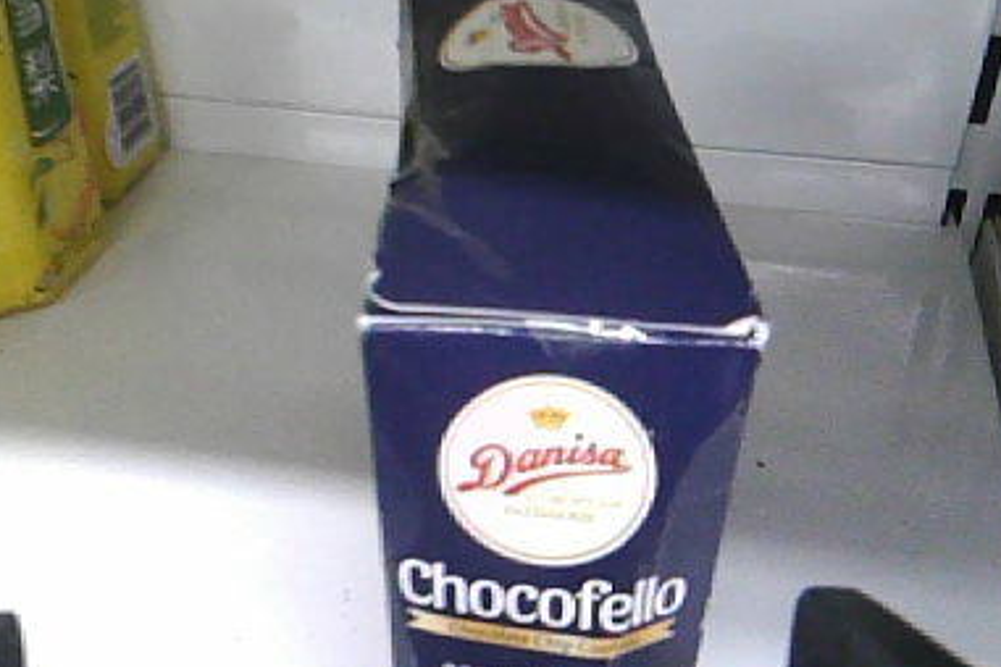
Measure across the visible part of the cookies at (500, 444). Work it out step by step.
Actual size: about 3.9 cm
Edge pixels: (371, 431), (734, 468)
Size in the image = sqrt((734 - 371)^2 + (468 - 431)^2) = 365 px
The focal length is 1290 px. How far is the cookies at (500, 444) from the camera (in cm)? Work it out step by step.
Distance from the camera = focal length * actual size / size in the image = 1290 * 3.9 / 365 = 13.8 cm
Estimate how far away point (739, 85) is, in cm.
40.1
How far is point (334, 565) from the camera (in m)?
0.278
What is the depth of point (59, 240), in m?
0.367
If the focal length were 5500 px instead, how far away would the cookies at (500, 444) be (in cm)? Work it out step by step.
Distance from the camera = focal length * actual size / size in the image = 5500 * 3.9 / 365 = 58.8 cm
